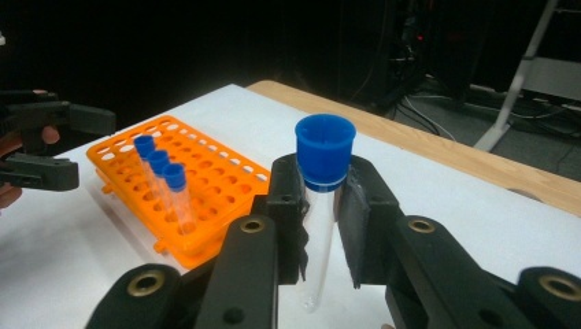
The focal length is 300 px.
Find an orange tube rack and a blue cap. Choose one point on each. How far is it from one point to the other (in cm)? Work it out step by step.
Orange tube rack: pixel (226, 178), depth ≈ 32.6 cm
Blue cap: pixel (324, 130), depth ≈ 7.6 cm
Difference in the image plane ≈ 8.1 cm
Depth difference = 32.6 − 7.6 = 25.0 cm
Total distance = √(difference in the image plane² + depth difference²) = √(8.1² + 25.0²) = 26.3 cm
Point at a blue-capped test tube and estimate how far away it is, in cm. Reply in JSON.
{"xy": [174, 173], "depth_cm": 22.5}
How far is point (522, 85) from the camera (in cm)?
138.6
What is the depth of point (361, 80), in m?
1.539
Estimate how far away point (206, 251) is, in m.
0.277
